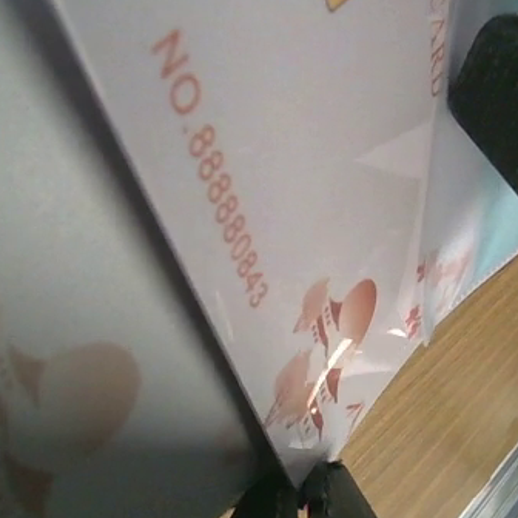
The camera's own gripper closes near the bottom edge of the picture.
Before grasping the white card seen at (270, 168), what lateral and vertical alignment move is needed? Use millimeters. 3 left, 58 up
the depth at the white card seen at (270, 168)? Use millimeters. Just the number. 54
